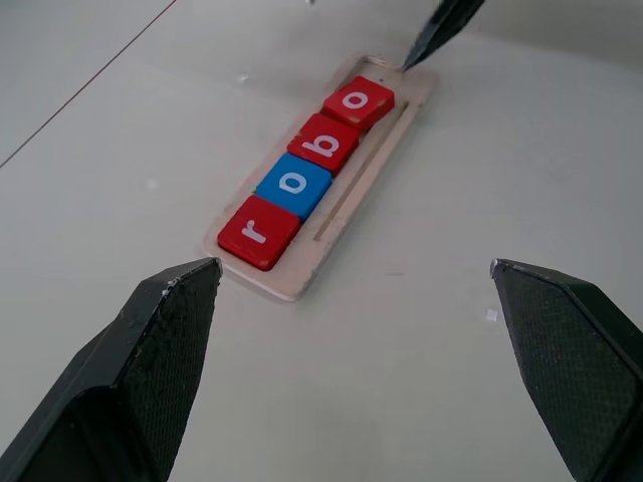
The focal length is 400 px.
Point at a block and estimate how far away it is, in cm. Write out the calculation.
Location: (325, 141)
Edges: (301, 129), (349, 155)
Apparent size = √((349 − 301)² + (155 − 129)²) = 55 px
Real size ≈ 3.1 cm
Depth = focal length × real size ÷ apparent size = 400 × 3.1 ÷ 55 = 22.5 cm
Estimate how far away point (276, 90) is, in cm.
24.7
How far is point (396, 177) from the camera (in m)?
0.211
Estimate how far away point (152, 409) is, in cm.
6.4
